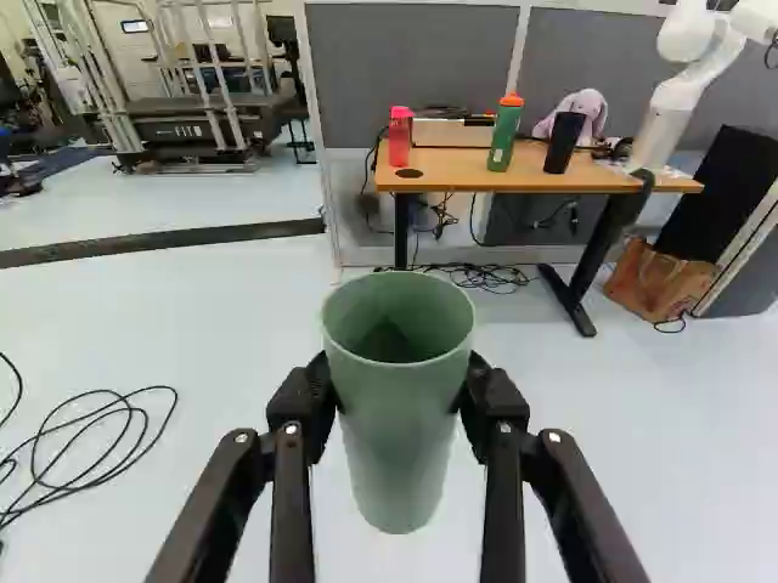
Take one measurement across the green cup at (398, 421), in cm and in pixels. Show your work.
Physical span ~ 16.9 cm
Opposite edges: (398, 271), (398, 532)
Span in pixels = 532 - 271 = 261 px
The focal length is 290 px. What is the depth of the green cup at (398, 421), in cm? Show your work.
Depth = focal length * physical span / span in pixels = 290 * 16.9 / 261 = 18.8 cm
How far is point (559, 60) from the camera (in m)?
1.147
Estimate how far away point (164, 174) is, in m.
3.029
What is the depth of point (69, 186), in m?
2.775
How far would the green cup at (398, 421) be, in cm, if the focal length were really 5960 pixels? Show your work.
Depth = focal length * physical span / span in pixels = 5960 * 16.9 / 261 = 385.9 cm
